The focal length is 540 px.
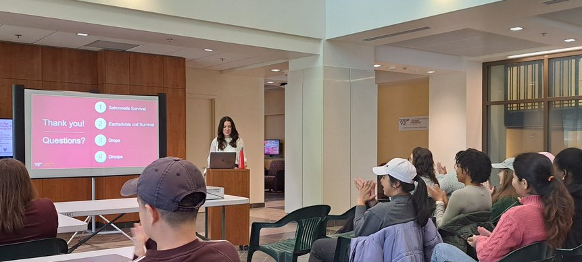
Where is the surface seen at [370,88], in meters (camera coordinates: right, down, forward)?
(1.26, -0.67, 8.55)

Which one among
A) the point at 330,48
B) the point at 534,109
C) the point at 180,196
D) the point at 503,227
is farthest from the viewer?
the point at 534,109

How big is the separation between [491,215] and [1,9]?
5.01 meters

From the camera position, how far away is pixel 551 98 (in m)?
9.36

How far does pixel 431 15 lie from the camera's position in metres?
6.54

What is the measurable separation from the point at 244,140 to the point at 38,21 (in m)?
5.54

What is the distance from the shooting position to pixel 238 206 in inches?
258

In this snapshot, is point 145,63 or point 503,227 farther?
point 145,63

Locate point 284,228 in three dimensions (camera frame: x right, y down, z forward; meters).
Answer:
(-0.10, 1.51, 8.31)

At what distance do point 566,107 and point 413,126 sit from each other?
4130 mm

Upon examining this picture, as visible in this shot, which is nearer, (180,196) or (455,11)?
(180,196)

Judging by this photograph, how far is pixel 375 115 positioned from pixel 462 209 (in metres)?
4.74

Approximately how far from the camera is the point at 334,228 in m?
8.68

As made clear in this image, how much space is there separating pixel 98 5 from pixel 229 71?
4.66 metres

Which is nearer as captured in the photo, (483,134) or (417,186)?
(417,186)

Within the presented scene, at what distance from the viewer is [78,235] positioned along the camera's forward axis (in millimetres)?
7792

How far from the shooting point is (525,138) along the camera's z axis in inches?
385

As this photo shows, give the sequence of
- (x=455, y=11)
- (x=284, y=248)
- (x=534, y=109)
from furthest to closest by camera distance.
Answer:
(x=534, y=109), (x=455, y=11), (x=284, y=248)

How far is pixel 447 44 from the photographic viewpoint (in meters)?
8.79

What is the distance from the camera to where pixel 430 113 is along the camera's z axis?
1058 centimetres

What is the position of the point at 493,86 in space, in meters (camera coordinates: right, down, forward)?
(3.81, -0.84, 10.24)

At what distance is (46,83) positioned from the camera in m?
8.43

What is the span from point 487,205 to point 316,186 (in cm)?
419
